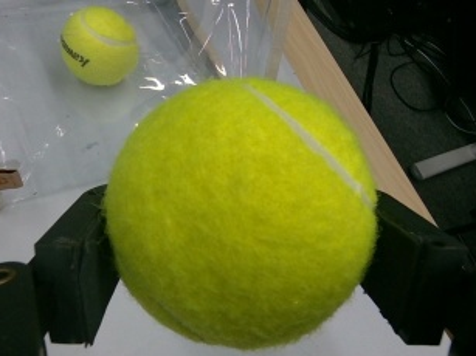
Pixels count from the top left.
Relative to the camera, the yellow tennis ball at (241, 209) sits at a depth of 6.2 cm.
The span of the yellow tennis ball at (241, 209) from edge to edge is 5.9 cm.
